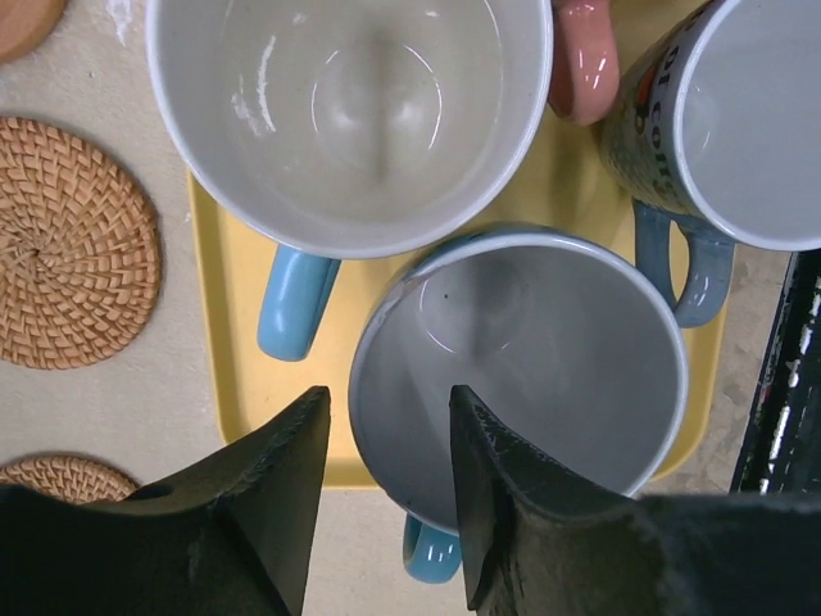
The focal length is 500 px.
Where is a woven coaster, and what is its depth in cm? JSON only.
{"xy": [78, 225], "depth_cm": 20.6}
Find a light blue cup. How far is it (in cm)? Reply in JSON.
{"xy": [529, 315], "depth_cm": 20.5}
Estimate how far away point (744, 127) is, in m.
0.168
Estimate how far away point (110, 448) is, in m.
0.241
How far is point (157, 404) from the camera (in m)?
0.235
